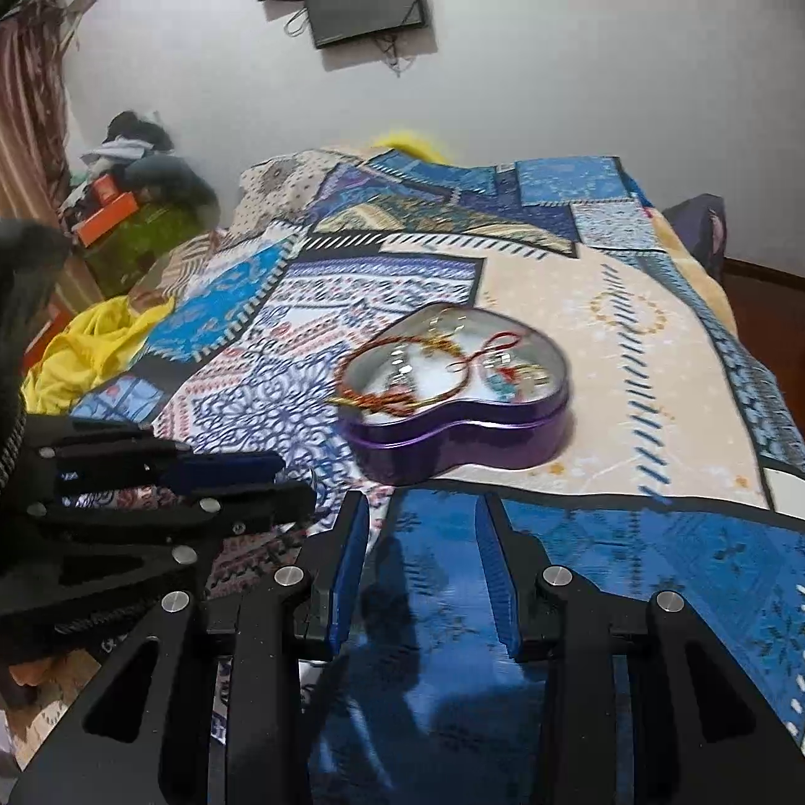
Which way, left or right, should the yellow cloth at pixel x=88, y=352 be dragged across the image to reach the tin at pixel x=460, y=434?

right

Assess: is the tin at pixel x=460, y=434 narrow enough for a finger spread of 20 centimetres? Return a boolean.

true

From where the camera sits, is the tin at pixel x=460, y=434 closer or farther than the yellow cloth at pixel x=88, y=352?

closer

